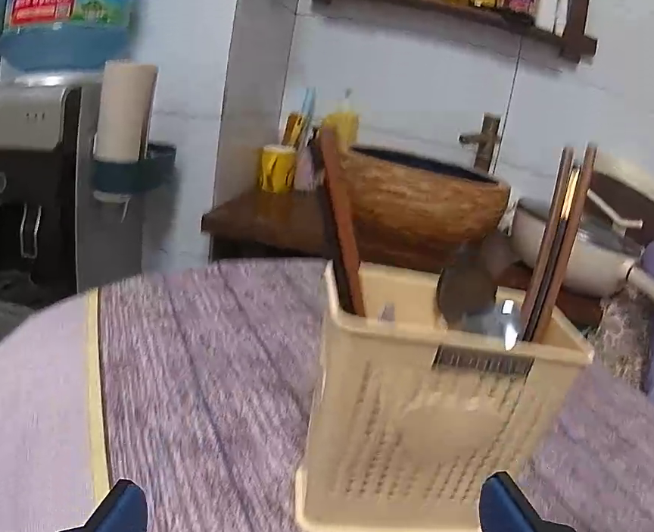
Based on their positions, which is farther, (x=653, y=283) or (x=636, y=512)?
(x=653, y=283)

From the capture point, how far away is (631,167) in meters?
0.924

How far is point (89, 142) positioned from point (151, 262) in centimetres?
36.4

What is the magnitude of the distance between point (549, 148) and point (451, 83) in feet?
1.010

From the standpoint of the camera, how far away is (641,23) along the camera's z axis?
94.5 cm

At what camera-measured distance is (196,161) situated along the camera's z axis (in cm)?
89.7

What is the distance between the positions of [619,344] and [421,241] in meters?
0.445

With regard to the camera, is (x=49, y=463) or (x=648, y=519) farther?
(x=648, y=519)

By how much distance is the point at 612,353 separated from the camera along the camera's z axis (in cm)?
77.8

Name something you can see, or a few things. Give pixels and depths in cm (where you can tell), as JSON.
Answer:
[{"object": "water dispenser", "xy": [31, 201]}, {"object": "purple-clothed round table", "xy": [220, 420], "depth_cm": 33.9}, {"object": "cream slotted utensil basket", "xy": [432, 436], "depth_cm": 22.3}, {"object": "metal spoon", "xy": [470, 292], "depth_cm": 25.8}]

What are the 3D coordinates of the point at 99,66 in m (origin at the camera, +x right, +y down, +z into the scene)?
(-0.412, -0.393, 0.741)

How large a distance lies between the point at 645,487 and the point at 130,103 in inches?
33.04

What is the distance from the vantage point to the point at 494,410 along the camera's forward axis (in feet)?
0.716

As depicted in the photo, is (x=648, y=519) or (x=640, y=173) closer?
(x=648, y=519)

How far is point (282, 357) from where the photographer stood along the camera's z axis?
0.437 m

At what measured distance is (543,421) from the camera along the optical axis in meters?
0.225

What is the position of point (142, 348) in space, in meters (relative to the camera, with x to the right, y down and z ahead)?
(-0.172, 0.073, 0.405)

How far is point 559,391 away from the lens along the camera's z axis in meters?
0.216
